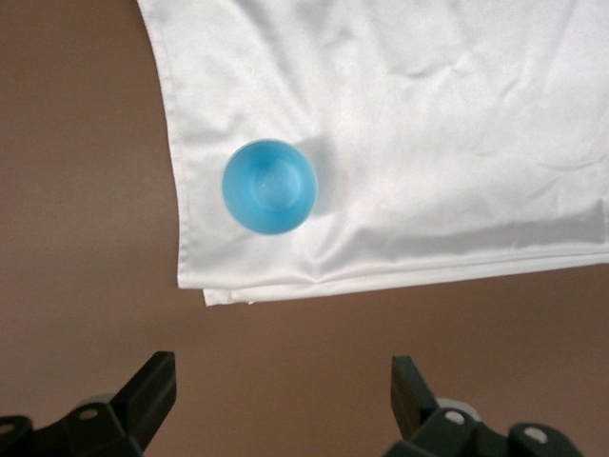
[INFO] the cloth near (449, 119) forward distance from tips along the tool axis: 21.5 cm.
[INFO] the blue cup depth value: 29.8 cm.
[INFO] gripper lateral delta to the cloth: Right: 15.1 cm.
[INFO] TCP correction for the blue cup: Left: 2.0 cm and up: 9.1 cm.
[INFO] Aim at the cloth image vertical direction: Up.
